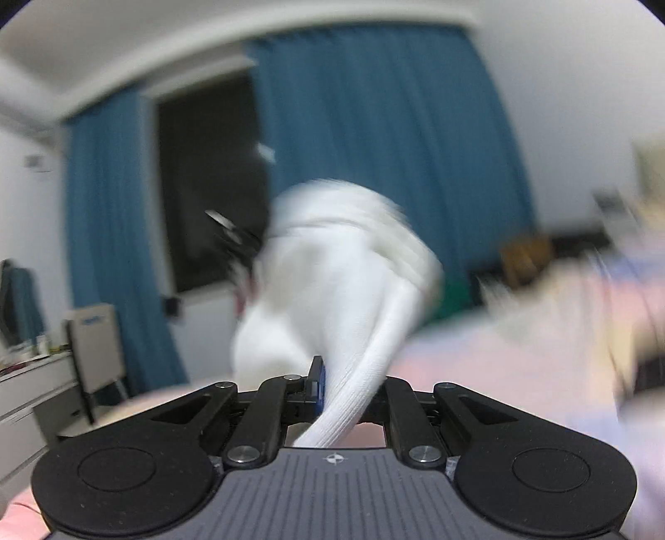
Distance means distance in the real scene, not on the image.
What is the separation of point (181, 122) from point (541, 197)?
7.203 feet

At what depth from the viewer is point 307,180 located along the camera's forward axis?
4.791 feet

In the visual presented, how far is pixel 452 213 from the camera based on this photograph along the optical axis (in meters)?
1.559

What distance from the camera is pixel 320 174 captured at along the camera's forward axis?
1.462m

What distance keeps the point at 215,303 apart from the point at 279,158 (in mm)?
905

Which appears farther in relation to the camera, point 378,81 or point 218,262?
point 218,262

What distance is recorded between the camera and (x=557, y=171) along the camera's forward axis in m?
1.351

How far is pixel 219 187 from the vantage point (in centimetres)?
158.2

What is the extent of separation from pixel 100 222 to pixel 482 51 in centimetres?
261.5

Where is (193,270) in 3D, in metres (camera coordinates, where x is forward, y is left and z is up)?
(1.686, 0.833, 0.113)

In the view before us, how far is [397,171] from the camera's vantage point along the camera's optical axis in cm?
149.9

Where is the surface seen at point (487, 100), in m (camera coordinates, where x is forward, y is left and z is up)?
(1.447, -0.901, 1.129)

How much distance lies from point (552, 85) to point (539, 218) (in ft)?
2.769

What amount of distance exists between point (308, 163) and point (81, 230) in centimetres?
143.4

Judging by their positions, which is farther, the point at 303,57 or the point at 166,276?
the point at 166,276

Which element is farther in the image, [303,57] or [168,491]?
[303,57]

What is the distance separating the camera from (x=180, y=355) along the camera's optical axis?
5.748ft

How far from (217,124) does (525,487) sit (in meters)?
1.889

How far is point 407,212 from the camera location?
1551 mm

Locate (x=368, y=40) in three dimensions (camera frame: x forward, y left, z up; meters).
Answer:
(1.346, -0.186, 1.422)

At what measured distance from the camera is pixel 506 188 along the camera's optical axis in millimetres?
1551
